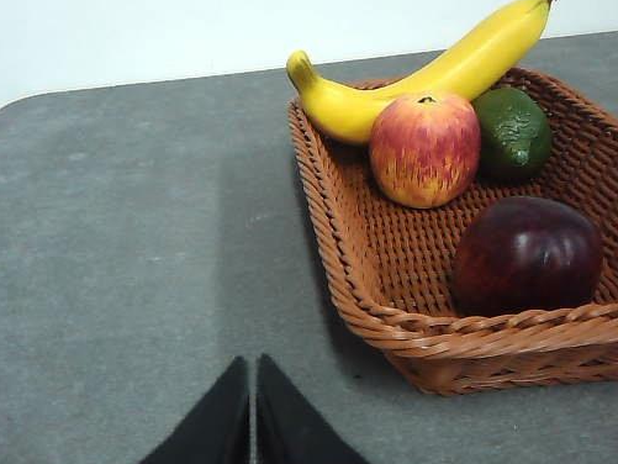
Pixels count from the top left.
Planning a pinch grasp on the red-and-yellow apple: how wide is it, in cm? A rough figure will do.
7
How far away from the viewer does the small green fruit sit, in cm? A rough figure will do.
36
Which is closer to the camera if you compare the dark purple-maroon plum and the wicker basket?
wicker basket
